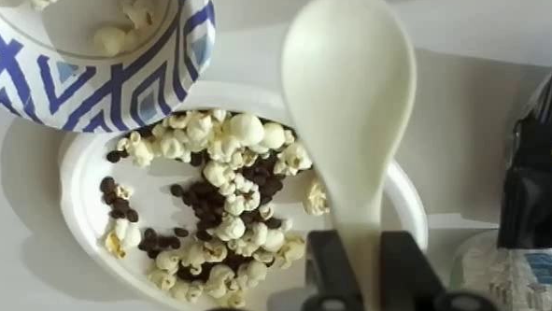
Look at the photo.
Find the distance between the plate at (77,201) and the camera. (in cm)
42.3 cm
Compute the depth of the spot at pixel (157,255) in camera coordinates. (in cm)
46.3 cm
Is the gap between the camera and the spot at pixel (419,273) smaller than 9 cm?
no
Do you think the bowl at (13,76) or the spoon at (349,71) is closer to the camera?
the spoon
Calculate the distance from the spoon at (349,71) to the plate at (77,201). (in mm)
288 mm
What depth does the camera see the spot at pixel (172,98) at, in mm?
322 mm
